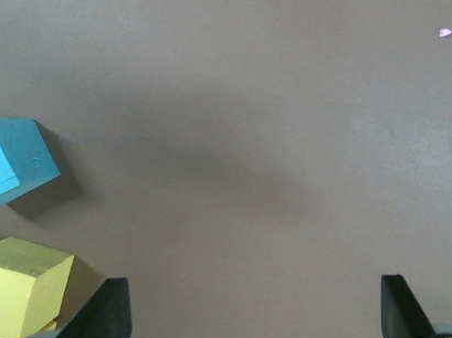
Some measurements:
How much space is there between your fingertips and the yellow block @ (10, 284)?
Roughly 27.7 centimetres
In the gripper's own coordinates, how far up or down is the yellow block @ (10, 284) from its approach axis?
Down 8.6 centimetres
